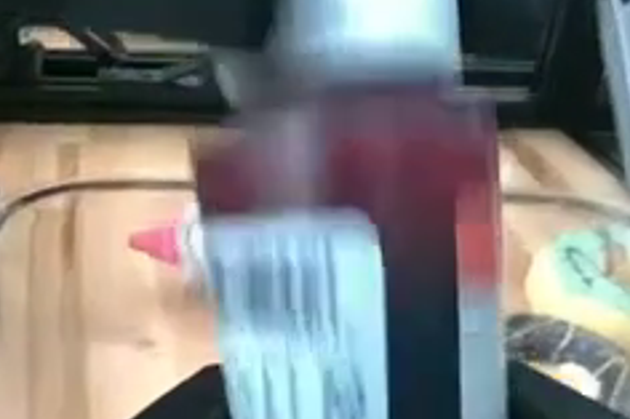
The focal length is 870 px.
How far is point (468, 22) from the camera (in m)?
0.09
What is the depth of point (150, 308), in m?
0.34
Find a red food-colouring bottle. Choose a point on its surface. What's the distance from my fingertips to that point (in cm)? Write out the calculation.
Where the fingertips would meet: pixel (370, 393), depth: about 11.0 cm
Red food-colouring bottle: pixel (351, 230), depth: about 8.0 cm
Ahead = object depth - fingertip depth = 8.0 - 11.0 = -3.0 cm
Right of the fingertips: about -0.5 cm
Down from the fingertips: about -2.0 cm
Distance = sqrt(ahead^2 + right^2 + down^2) = sqrt((-3.0)^2 + (-0.5)^2 + (-2.0)^2) = 3.6 cm
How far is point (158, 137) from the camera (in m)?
0.48
